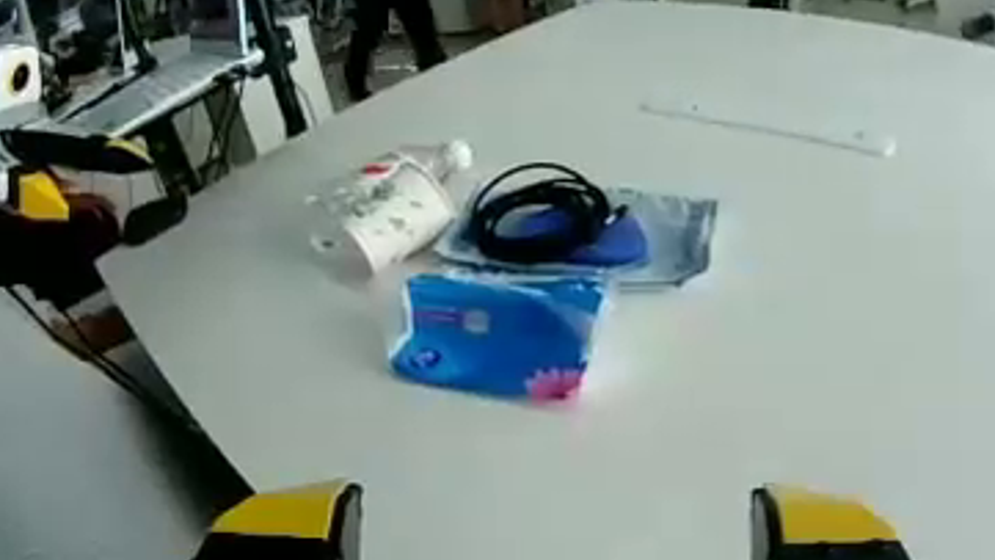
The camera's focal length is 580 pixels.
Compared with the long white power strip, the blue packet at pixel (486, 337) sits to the left in the photo.
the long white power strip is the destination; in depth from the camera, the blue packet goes farther
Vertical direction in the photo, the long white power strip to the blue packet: down.
